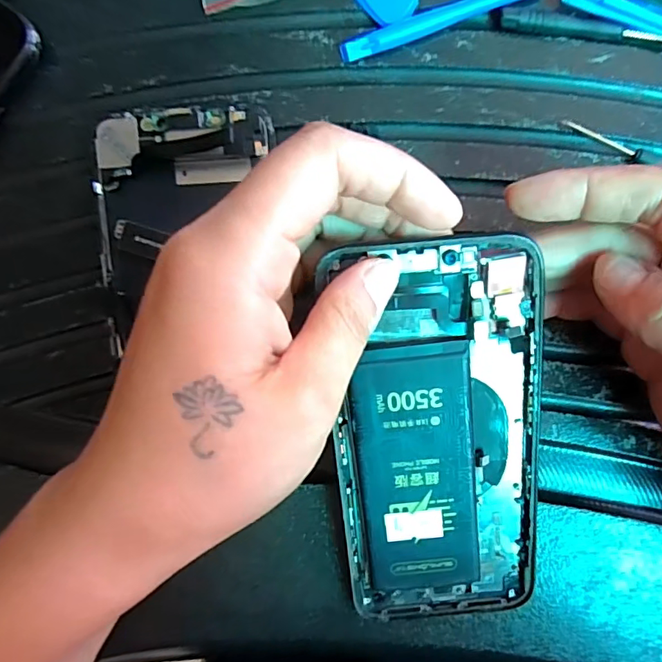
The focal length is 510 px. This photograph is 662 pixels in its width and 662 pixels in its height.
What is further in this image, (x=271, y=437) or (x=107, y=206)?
(x=107, y=206)

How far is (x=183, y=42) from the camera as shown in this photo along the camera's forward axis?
0.743 ft

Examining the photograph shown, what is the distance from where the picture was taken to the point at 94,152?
225mm

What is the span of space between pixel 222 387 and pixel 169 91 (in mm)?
153

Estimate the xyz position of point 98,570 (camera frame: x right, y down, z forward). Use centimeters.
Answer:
(-6.0, 6.3, 13.5)

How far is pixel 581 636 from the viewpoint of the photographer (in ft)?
0.647

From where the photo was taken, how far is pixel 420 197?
151mm

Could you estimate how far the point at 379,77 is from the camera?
0.218 meters

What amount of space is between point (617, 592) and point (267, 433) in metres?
0.180

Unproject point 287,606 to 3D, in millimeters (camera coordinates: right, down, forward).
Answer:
(-18, 118, 208)

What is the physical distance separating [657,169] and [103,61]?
210 mm

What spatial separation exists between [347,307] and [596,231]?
0.089m

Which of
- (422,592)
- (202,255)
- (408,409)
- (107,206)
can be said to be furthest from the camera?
(107,206)

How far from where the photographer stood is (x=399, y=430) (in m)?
0.182

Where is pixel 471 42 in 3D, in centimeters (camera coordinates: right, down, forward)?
(5.8, -11.5, 21.4)

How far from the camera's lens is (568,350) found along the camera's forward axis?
0.205 m

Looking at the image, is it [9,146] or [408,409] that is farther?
[9,146]

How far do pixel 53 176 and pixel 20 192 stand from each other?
1.5cm

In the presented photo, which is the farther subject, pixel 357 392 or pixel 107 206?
pixel 107 206

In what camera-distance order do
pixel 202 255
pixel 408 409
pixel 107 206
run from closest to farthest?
pixel 202 255 < pixel 408 409 < pixel 107 206

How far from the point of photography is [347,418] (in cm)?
18.4

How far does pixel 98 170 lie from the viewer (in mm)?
224

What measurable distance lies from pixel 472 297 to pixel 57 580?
14.8 centimetres
